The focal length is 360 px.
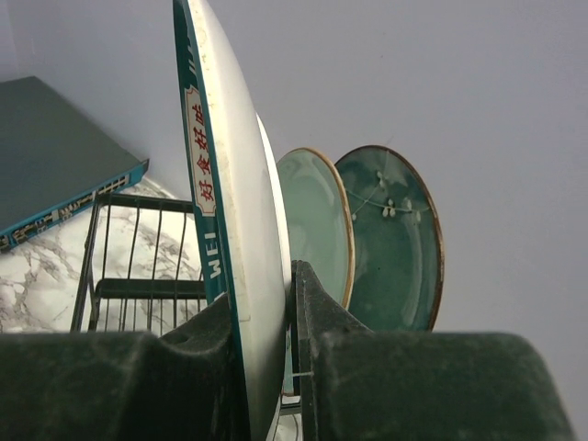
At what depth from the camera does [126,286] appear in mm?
473

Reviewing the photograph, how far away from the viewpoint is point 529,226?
417mm

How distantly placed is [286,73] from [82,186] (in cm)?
37.2

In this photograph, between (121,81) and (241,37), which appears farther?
(121,81)

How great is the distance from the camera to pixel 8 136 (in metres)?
0.58

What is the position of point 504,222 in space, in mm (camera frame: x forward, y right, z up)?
(428, 249, 0)

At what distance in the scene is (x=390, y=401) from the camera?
30 millimetres

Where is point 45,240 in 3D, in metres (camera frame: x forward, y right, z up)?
(0.539, -0.380, -0.026)

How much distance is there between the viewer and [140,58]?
21.53 inches

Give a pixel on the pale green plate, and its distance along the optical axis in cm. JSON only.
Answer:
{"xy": [317, 220], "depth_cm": 27.0}

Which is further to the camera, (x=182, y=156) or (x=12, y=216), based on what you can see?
(x=182, y=156)

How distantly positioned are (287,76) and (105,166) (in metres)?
0.36

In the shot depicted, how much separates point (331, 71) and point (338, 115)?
5.4 cm

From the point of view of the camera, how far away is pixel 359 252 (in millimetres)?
341

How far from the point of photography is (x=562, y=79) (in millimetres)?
336

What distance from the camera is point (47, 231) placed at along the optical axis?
0.55 m

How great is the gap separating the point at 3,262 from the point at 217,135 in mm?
588

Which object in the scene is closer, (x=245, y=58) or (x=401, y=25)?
(x=401, y=25)
